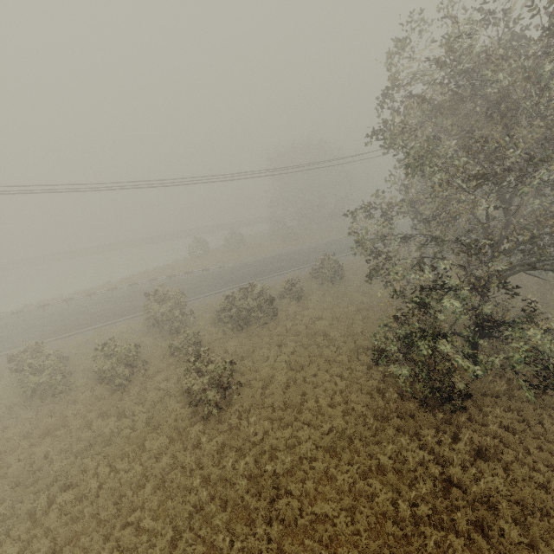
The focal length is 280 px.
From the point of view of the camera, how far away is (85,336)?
22.1 meters

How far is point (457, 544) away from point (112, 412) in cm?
1480

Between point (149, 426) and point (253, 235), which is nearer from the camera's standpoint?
point (149, 426)

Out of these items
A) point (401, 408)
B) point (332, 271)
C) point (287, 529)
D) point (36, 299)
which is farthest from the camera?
point (36, 299)

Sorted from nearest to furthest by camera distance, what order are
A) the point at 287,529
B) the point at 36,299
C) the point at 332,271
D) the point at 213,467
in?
the point at 287,529 → the point at 213,467 → the point at 332,271 → the point at 36,299

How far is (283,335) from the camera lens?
1955 centimetres

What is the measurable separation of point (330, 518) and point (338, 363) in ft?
24.3

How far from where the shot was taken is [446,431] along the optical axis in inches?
435

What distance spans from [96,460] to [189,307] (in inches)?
564

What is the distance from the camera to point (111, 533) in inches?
367

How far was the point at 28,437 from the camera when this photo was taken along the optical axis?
1344cm

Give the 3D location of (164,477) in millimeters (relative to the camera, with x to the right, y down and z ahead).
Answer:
(-4460, 7913, 10938)

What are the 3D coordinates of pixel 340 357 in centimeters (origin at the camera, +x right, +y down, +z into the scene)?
(363, 457, 1580)

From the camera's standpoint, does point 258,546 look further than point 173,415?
No

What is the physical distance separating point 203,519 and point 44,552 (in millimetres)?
5015

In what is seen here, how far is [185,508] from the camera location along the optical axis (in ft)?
31.3

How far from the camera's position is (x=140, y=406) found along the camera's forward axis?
1395 cm

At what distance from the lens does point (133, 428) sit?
13172mm

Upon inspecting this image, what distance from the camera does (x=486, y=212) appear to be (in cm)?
1068
